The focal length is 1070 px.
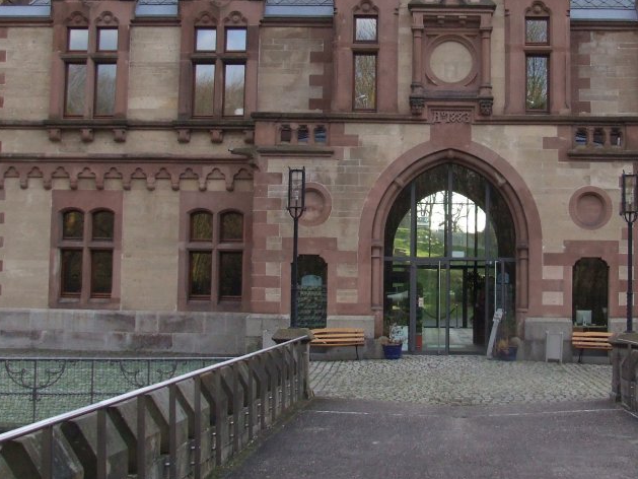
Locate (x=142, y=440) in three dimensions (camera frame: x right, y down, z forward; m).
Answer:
(-1.27, 1.46, 8.09)

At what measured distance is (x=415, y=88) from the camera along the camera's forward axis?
24636mm

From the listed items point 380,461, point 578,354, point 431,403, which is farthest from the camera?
point 578,354

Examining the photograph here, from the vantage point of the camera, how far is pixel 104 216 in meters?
27.9

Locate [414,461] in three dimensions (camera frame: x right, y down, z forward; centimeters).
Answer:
(99, 227, 1113)

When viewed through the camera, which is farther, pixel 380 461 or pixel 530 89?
pixel 530 89

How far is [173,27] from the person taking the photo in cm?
2768

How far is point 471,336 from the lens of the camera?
84.7ft

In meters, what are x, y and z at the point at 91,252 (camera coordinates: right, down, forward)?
(-5.65, 0.29, 27.77)

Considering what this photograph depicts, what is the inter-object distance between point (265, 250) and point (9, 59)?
906 centimetres

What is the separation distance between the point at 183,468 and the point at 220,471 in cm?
133

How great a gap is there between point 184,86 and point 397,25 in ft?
19.1

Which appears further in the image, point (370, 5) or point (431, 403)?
point (370, 5)

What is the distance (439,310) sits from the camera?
85.3ft

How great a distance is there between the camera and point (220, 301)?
2747 cm

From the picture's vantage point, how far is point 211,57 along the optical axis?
27.4 meters

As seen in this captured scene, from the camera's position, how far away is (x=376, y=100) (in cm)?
2503

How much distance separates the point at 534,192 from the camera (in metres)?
24.3

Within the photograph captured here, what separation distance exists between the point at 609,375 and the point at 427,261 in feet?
20.0

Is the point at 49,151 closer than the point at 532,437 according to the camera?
No

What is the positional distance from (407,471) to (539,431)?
10.6 ft

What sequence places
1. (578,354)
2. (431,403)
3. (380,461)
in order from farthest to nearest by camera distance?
(578,354)
(431,403)
(380,461)

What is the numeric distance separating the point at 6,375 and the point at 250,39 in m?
12.5
